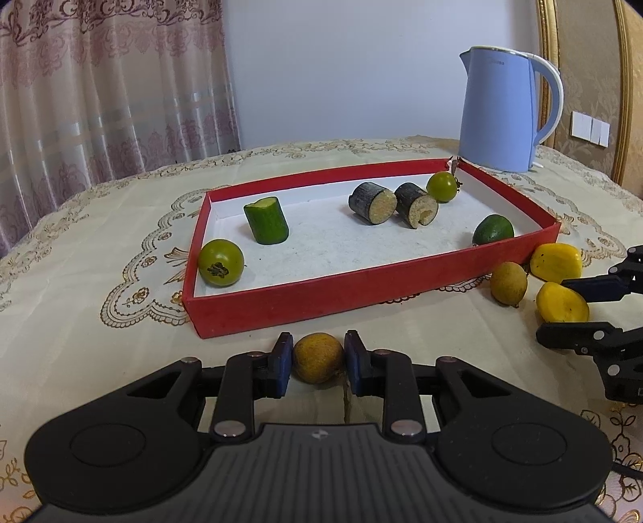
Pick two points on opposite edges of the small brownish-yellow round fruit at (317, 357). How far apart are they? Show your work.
True size ≈ 2.5 cm
Edge pixels: (317, 332), (317, 384)
Size in pixels = 384 - 332 = 52 px
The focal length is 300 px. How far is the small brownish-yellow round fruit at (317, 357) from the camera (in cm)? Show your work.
Distance from the camera = focal length · true size / size in pixels = 300 · 2.5 / 52 = 14.4 cm
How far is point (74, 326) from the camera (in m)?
0.190
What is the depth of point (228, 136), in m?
1.246
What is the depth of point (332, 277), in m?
0.171
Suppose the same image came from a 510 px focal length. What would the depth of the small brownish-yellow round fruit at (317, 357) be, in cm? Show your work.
Distance from the camera = focal length · true size / size in pixels = 510 · 2.5 / 52 = 24.5 cm
